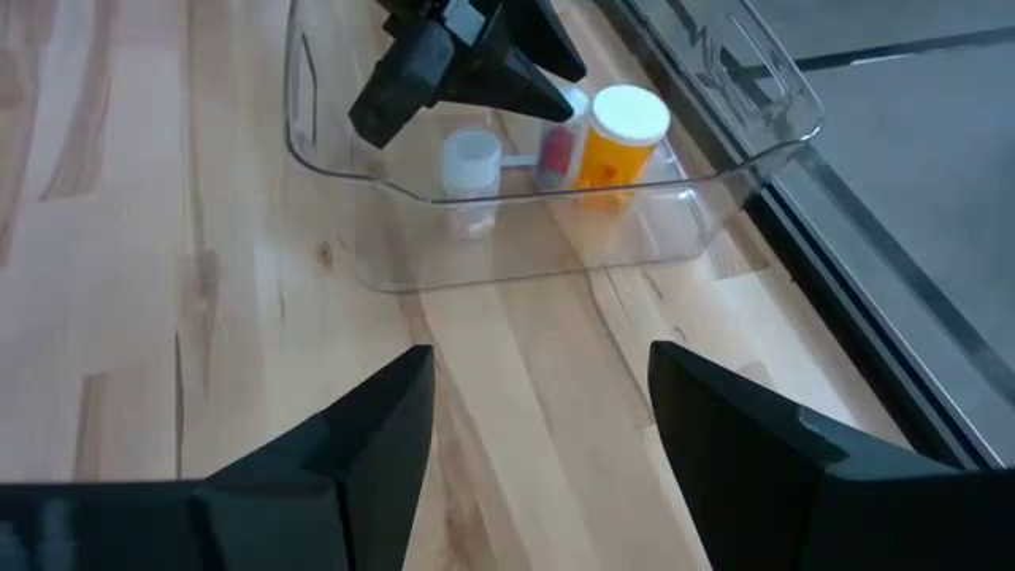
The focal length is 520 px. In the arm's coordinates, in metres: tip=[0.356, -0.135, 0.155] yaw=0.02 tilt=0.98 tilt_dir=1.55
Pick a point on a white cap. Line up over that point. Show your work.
White cap: at (628, 108)
Spot straight below the gripper: (505, 520)
Offset right in the picture ≈ 0.066 m
Offset up in the picture ≈ 0.204 m
Picture right, in the arm's axes = (cos(yaw), sin(yaw)) = (cos(0.02), sin(0.02)) = (1.000, 0.020)
Picture up, in the arm's axes = (-sin(yaw), cos(yaw)) = (-0.020, 1.000)
Move = offset right × picture right + offset up × picture up = 0.066 × (1.000, 0.020) + 0.204 × (-0.020, 1.000) = (0.062, 0.205) m
Target = tip + move = (0.356, -0.135) + (0.062, 0.205) = (0.418, 0.070) m
Distance to move = √(0.062² + 0.205²) = 0.214 m
Lined up before moving (within 0.02 m)? 0.214 ≥ 0.02, so no
